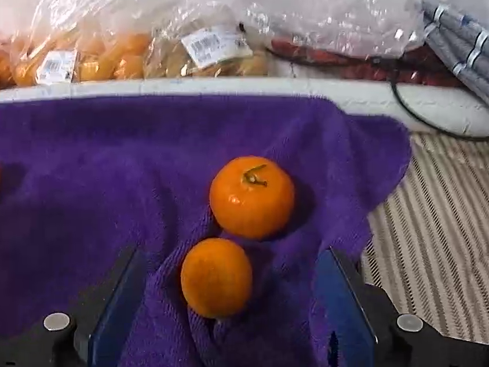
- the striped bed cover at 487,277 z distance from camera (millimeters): 155
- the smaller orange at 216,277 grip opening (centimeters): 3
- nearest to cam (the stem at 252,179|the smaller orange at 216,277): smaller orange
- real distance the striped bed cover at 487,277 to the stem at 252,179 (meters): 0.15
